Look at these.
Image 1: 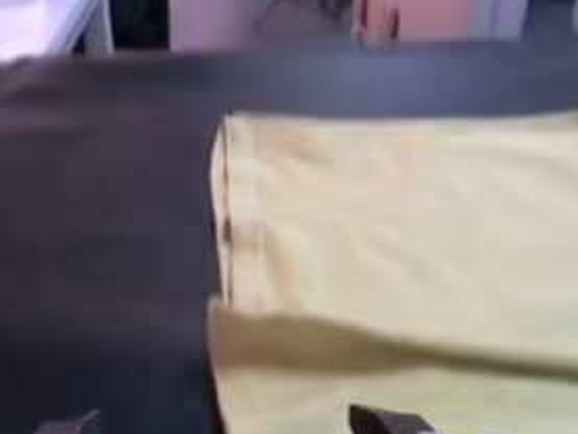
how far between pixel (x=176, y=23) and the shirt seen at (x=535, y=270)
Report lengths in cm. 326.0cm
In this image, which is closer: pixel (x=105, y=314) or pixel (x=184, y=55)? Pixel (x=105, y=314)
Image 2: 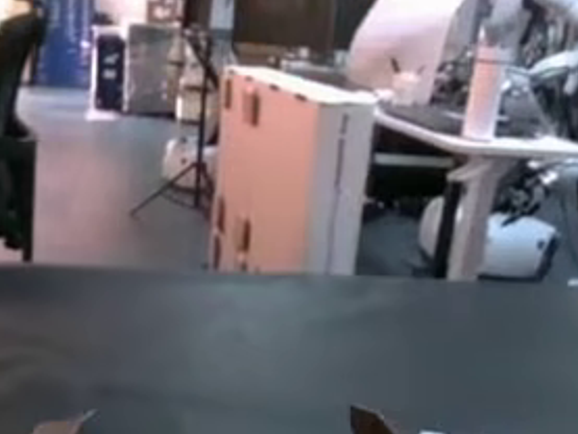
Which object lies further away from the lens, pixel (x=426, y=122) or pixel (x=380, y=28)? Pixel (x=380, y=28)
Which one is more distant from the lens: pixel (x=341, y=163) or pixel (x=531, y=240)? Pixel (x=531, y=240)
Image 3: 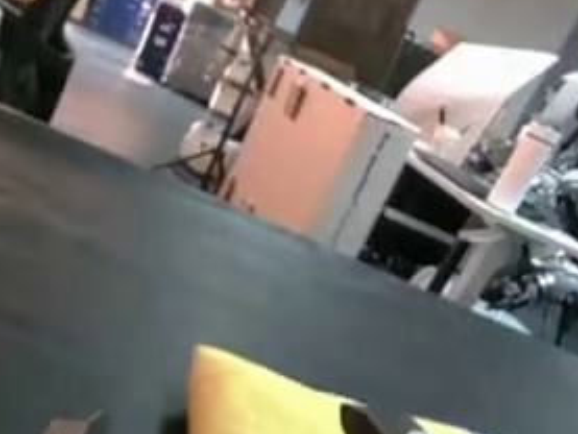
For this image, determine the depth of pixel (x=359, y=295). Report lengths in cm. 55.5cm
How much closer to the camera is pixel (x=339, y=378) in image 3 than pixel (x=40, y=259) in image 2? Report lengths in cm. 227.2cm
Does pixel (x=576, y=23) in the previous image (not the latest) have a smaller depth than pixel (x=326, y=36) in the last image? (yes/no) No
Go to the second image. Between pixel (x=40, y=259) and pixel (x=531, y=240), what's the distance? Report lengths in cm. 202.0cm
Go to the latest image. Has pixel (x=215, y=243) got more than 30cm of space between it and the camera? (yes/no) Yes
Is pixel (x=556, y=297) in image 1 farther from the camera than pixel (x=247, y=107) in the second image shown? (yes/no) No
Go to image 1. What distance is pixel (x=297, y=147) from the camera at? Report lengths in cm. 50.2cm
